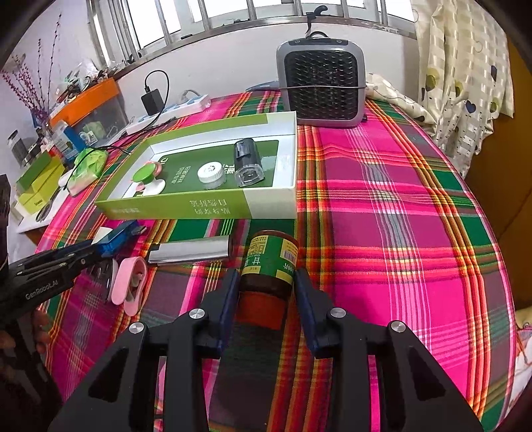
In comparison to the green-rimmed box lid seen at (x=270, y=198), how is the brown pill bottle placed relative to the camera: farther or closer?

closer

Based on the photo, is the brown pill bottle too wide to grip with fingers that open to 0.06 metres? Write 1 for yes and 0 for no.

0

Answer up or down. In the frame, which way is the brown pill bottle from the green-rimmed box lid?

down

